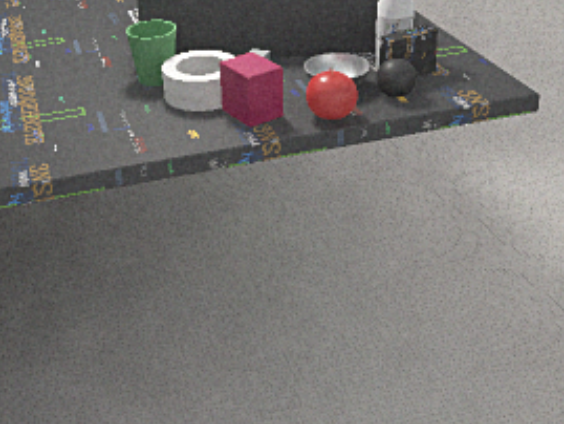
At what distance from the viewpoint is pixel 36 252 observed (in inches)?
80.43

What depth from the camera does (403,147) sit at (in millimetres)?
2450

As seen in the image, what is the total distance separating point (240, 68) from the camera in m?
1.178

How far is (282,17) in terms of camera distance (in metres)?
1.361

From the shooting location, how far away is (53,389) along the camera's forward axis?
167.4cm

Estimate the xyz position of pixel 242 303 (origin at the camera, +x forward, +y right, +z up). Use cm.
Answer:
(189.0, -8.8, -19.4)

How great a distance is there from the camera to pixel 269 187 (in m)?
2.281

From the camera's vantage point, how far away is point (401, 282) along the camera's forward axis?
1951 millimetres

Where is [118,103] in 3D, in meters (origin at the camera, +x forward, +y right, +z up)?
(1.267, -0.245, 0.161)

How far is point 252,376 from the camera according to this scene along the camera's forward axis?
170.9cm

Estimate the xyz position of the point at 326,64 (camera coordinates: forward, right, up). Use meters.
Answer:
(1.322, 0.069, 0.227)

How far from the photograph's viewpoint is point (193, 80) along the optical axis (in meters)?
1.217
